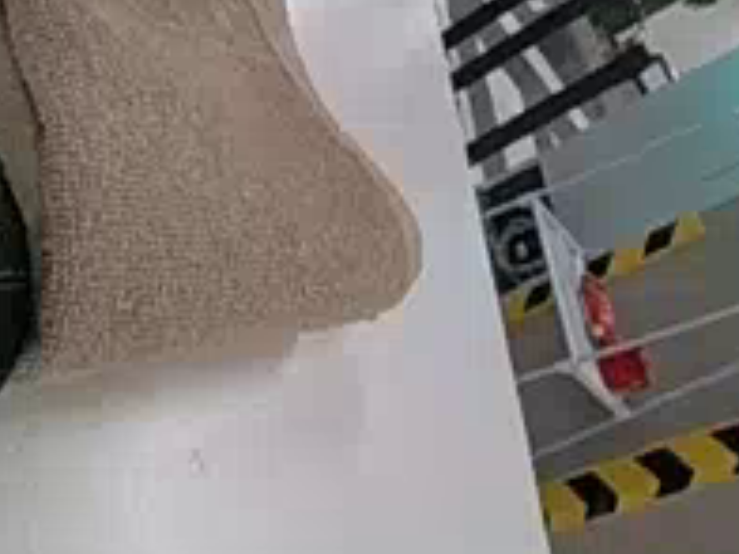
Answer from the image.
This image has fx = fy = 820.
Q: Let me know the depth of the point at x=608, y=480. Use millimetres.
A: 2098 millimetres
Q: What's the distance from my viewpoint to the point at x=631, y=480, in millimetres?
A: 2070 millimetres
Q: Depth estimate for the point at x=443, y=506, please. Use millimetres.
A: 360 millimetres
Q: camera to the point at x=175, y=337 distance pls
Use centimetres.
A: 24.3 centimetres
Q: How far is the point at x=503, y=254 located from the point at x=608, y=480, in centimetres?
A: 86.2 centimetres
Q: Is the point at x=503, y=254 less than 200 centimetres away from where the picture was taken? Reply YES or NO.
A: NO
